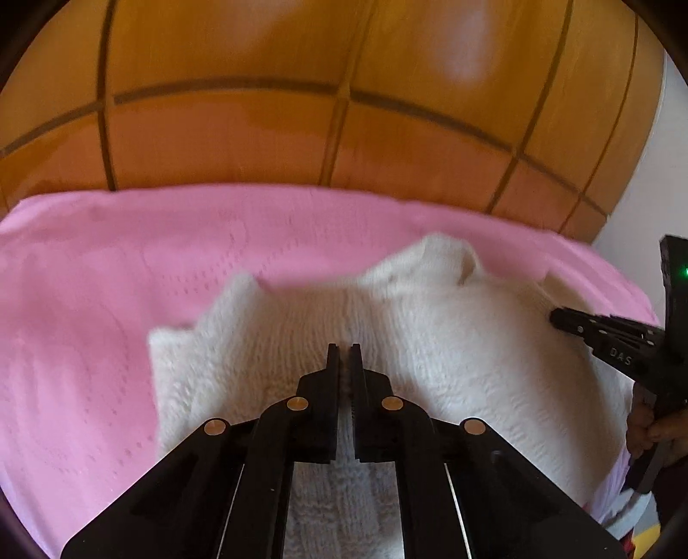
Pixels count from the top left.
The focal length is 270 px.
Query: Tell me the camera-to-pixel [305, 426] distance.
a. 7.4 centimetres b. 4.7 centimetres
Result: a. 7.4 centimetres
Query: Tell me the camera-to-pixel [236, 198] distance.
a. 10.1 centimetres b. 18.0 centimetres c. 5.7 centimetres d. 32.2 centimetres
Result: d. 32.2 centimetres
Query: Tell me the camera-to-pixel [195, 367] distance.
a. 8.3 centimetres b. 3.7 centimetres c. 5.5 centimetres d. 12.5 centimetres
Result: d. 12.5 centimetres
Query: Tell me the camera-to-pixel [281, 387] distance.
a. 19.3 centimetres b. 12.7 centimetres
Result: b. 12.7 centimetres
